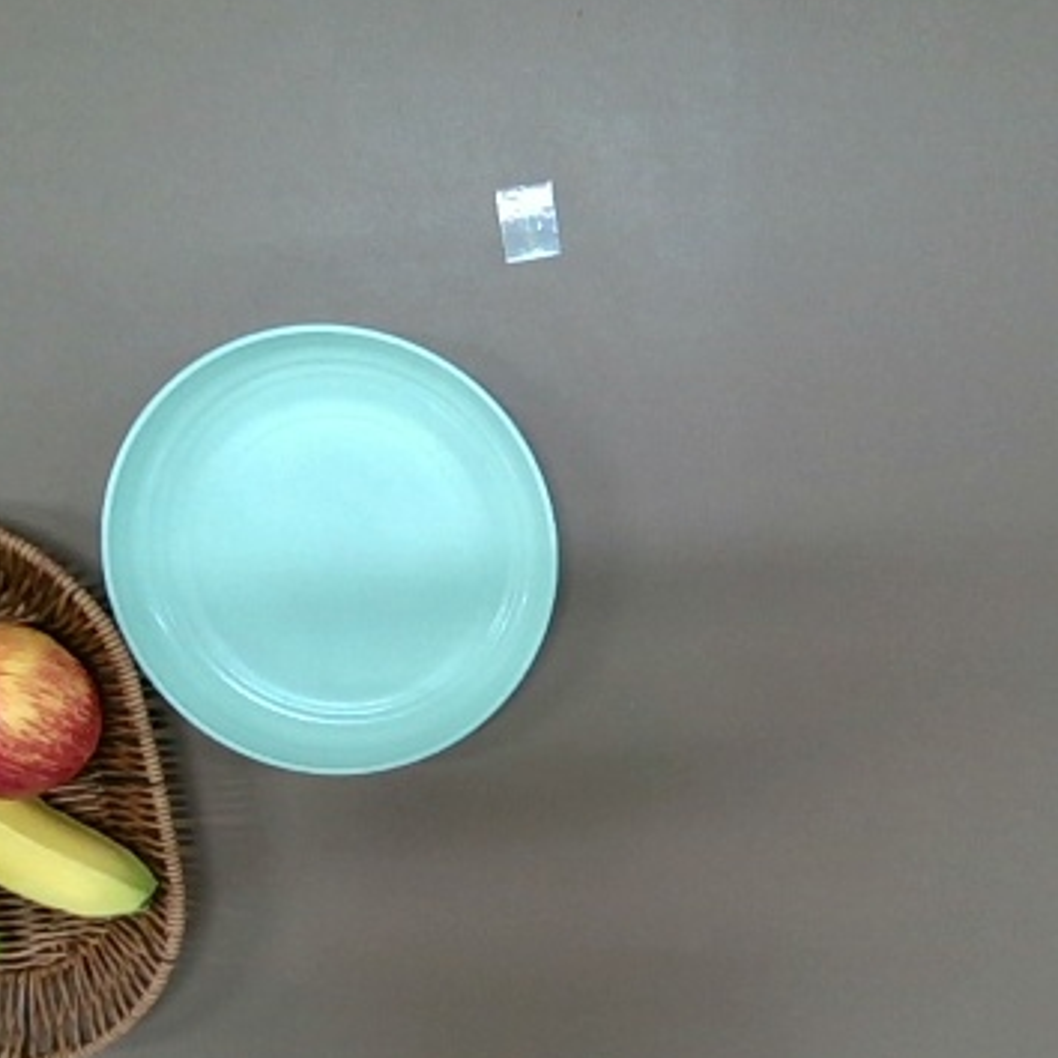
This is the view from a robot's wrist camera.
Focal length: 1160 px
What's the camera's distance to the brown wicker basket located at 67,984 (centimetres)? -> 57.3 cm
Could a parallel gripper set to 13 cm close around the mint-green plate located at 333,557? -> No
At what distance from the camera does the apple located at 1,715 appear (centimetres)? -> 47.9 cm
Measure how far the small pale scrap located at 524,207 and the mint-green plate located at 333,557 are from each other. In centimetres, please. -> 17.2 cm
